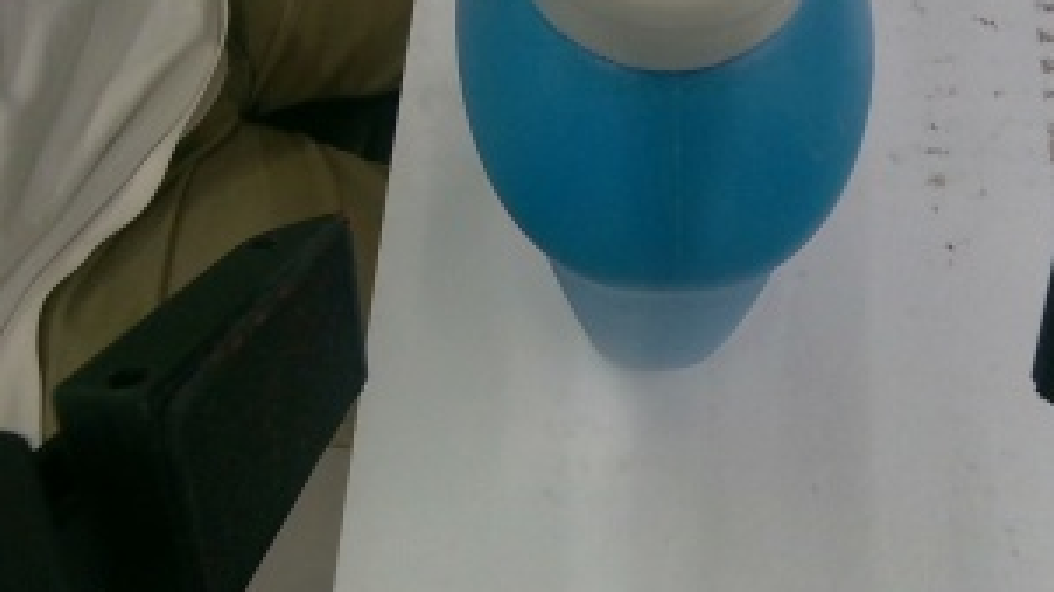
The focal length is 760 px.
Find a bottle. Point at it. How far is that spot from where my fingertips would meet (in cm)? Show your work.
Where the fingertips would meet: at (686, 246), depth ≈ 11.2 cm
Bottle: at (667, 29), depth ≈ 6.7 cm
Forward = object depth - fingertip depth = 6.7 - 11.2 = -4.5 cm
Right of the fingertips ≈ -0.5 cm
Down from the fingertips ≈ -2.2 cm
Total distance = √(forward² + right² + down²) = √((-4.5)² + (-0.5)² + (-2.2)²) = 5.0 cm
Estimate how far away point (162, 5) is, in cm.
34.8
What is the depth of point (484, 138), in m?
0.09
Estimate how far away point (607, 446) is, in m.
0.23
